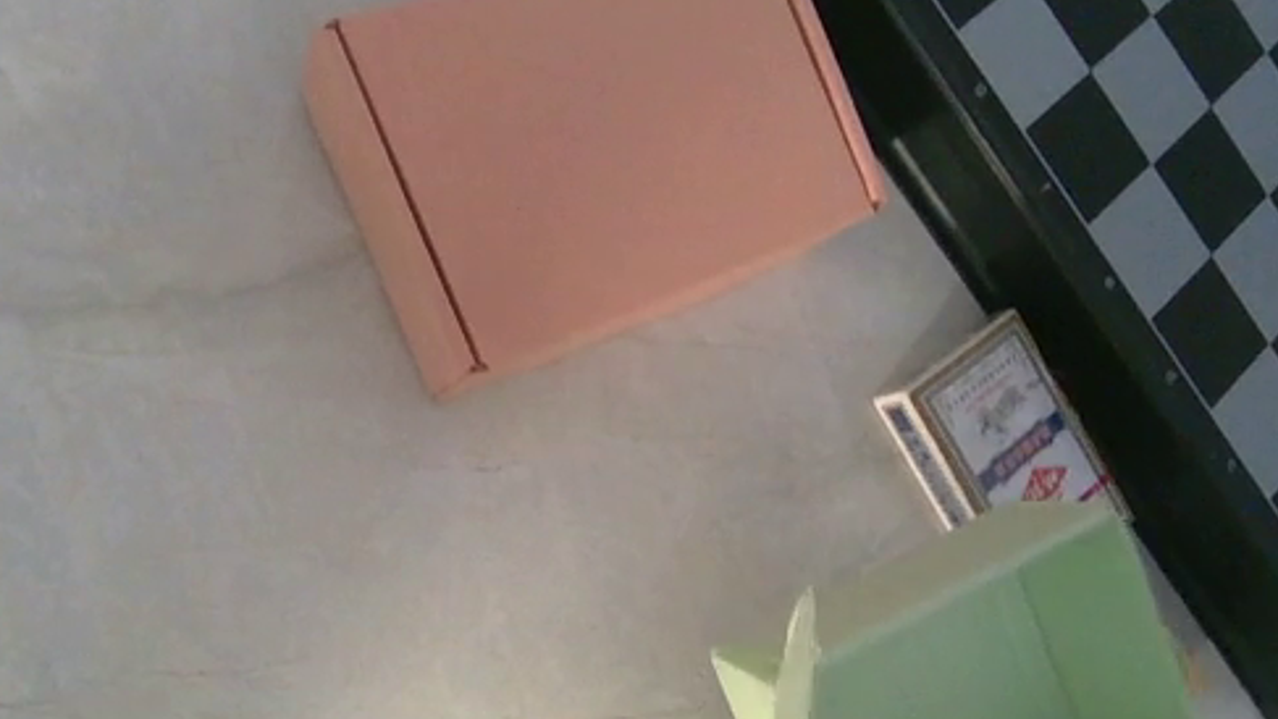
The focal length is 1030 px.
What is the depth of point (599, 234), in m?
0.290
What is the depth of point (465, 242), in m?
0.278
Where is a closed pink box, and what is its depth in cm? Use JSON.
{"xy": [586, 129], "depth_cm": 29.2}
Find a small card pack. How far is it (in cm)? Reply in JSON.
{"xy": [993, 444], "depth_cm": 35.3}
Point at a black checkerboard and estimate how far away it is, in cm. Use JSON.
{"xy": [1137, 171], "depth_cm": 35.6}
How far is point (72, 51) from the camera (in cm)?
29.2
